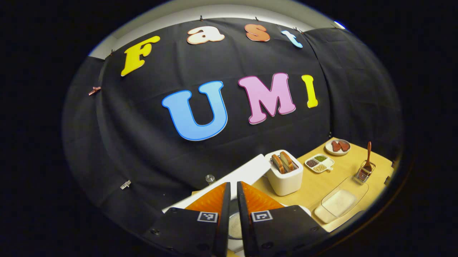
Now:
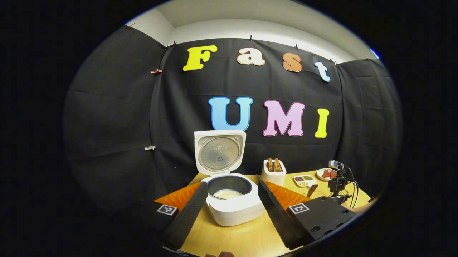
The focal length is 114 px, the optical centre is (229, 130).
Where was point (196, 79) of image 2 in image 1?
[140, 80]
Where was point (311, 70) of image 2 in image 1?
[280, 38]
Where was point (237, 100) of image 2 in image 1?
[201, 88]
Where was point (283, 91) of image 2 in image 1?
[257, 63]
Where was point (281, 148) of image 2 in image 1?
[275, 132]
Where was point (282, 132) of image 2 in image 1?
[272, 113]
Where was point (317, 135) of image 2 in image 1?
[309, 105]
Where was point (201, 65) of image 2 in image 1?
[142, 62]
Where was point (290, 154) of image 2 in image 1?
[288, 136]
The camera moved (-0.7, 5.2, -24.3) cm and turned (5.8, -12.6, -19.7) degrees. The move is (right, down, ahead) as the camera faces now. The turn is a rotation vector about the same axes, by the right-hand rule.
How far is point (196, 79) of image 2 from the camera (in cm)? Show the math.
Match in image 1: (140, 80)
Lens distortion: too large to triangulate
Depth by eye ≈ 80.0 cm
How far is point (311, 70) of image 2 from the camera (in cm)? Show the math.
Match in image 1: (280, 38)
Lens distortion: too large to triangulate
Depth by eye ≈ 70.7 cm
